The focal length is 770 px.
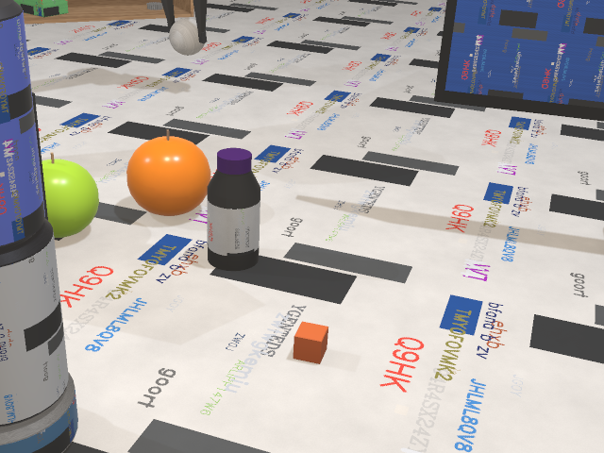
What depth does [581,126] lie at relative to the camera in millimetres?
1109

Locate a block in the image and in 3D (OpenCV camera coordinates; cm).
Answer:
(310, 343), at (0.7, 8.5, 56.2)

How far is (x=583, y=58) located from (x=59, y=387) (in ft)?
1.660

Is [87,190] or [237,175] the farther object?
[87,190]

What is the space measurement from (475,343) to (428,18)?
1.321 m

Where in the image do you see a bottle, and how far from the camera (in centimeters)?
(233, 212), 66.0 centimeters

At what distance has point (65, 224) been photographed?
695mm

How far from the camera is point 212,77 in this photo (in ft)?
4.078

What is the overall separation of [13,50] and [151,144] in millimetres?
380

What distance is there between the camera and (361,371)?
0.563m

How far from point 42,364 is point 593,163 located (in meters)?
0.762

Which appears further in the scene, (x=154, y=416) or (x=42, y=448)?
(x=154, y=416)

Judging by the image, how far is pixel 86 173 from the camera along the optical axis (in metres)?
0.714

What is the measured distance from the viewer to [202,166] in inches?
29.67

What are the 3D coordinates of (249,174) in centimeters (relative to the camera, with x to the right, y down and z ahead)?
(-4.5, -4.5, 66.2)

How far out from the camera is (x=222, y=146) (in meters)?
0.964

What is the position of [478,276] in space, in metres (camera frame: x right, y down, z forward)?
(0.160, 0.045, 0.699)

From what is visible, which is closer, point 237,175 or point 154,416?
point 154,416

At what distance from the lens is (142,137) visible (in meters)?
0.980
